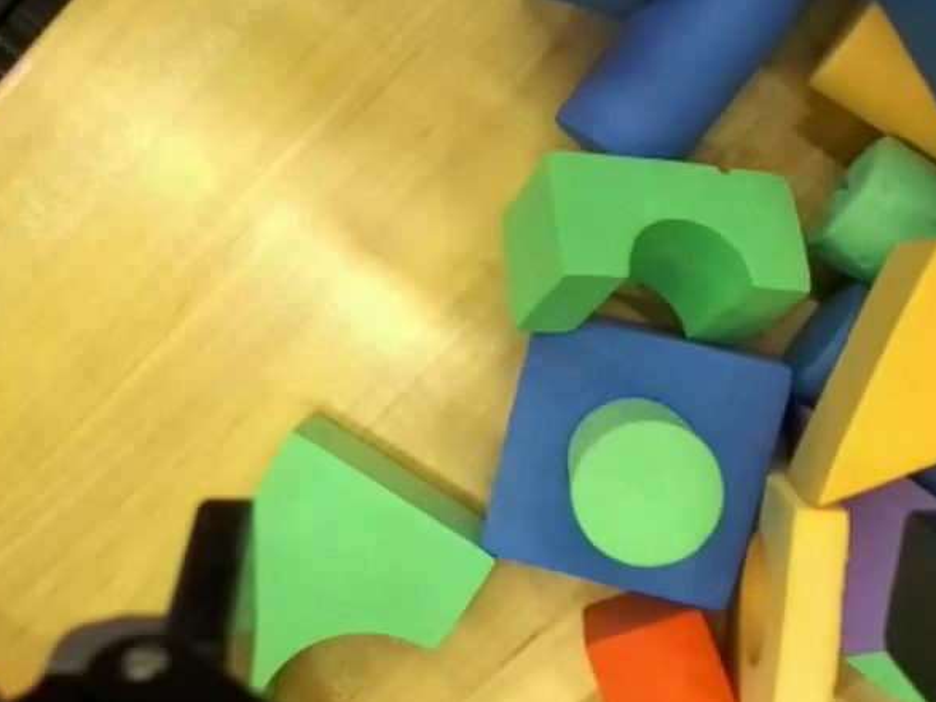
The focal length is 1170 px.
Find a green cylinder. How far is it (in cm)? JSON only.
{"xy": [652, 490], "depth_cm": 30.0}
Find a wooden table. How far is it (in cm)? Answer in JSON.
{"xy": [61, 370], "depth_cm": 40.9}
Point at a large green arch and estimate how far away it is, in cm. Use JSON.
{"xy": [365, 546], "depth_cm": 36.4}
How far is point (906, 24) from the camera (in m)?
0.31
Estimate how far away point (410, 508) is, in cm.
36.0
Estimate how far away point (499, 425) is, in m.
0.39
